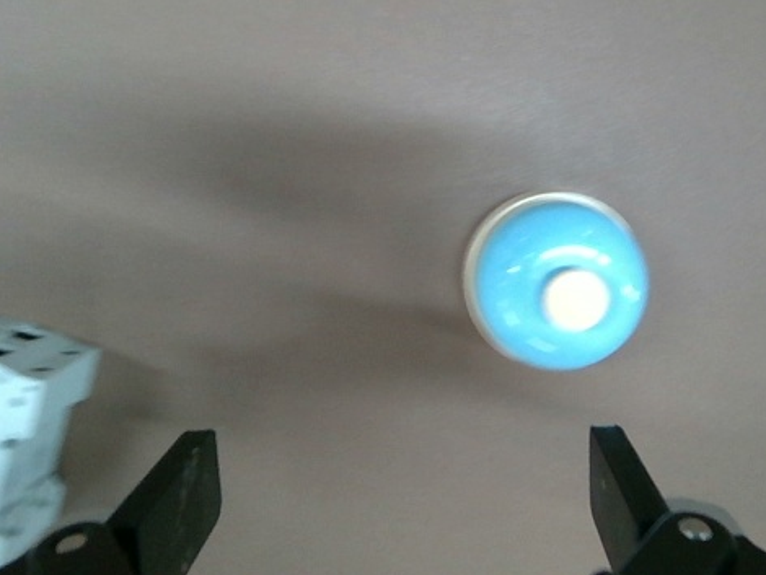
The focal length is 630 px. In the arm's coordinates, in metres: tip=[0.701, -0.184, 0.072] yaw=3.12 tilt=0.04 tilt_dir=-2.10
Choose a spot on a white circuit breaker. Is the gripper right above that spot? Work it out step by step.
White circuit breaker: pixel (2, 378)
Spot straight below the gripper: (410, 351)
Error right in the picture ~ -0.130 m
Error up in the picture ~ 0.004 m
Picture right, in the arm's axes = (cos(yaw), sin(yaw)) = (cos(3.12), sin(3.12)) = (-1.000, 0.022)
Picture up, in the arm's axes = (-sin(yaw), cos(yaw)) = (-0.022, -1.000)
Move = error right * picture right + error up * picture up = -0.130 * (-1.000, 0.022) + 0.004 * (-0.022, -1.000) = (0.130, -0.007) m
Goal = tip + move = (0.701, -0.184) + (0.130, -0.007) = (0.831, -0.191) m
Distance to move = sqrt(0.130**2 + (-0.007)**2) = 0.130 m
Lined up (within 0.02 m)? 0.130 >= 0.02, so no
